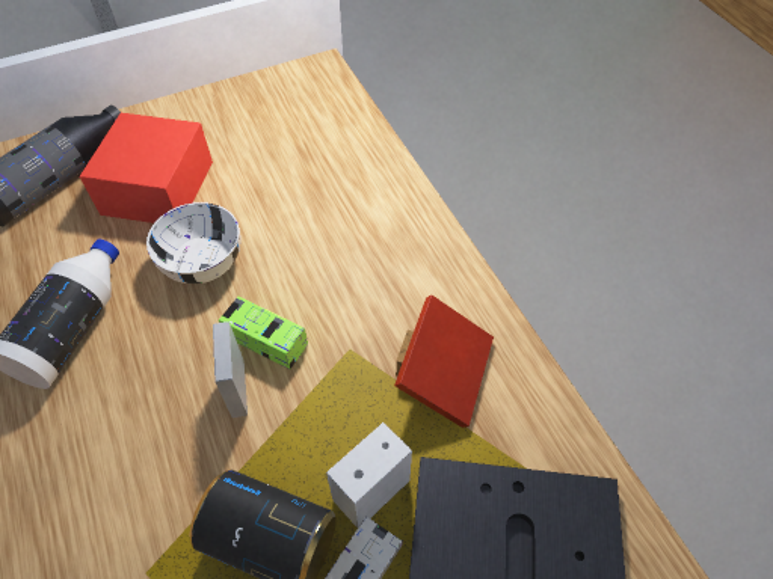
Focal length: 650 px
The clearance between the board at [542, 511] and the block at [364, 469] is 0.008 m.
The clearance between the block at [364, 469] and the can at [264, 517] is 0.012 m.
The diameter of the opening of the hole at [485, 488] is 0.011 m.
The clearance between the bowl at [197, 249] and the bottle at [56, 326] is 0.038 m.
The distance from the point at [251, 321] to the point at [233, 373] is 0.093 m.
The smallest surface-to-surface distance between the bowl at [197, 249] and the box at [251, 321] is 0.043 m.
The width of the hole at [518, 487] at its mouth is 0.011 m.
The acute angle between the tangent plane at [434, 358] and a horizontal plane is 34°.
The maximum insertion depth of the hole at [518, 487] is 0.009 m.
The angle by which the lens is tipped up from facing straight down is 35°.
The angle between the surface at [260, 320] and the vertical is 90°.
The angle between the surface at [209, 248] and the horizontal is 0°.
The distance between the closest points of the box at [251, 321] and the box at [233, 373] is 0.015 m.
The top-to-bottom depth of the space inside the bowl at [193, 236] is 0.042 m.
